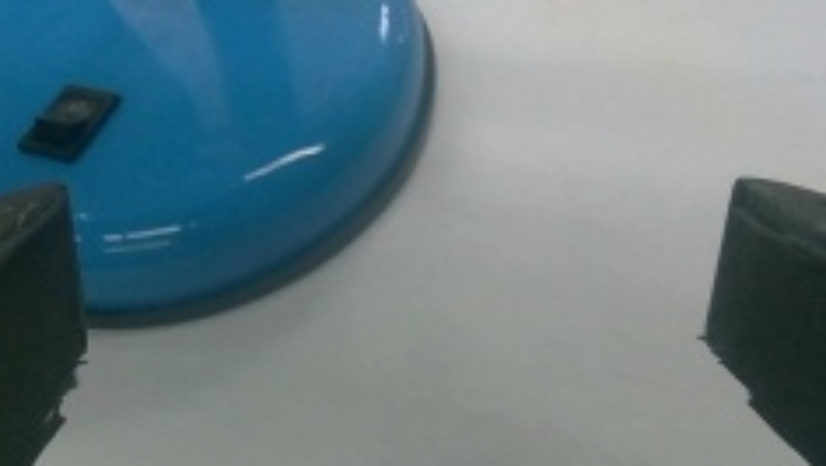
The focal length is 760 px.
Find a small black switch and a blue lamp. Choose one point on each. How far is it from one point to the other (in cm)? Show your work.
Small black switch: at (71, 124), depth ≈ 17.0 cm
Blue lamp: at (180, 106), depth ≈ 17.4 cm
Difference across the image ≈ 2.4 cm
Depth difference = 17.4 − 17.0 = 0.4 cm
Straight-line distance = √(difference across the image² + depth difference²) = √(2.4² + 0.4²) = 2.4 cm
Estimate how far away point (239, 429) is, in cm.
15.1
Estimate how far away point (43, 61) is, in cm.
18.9
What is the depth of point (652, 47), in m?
0.20
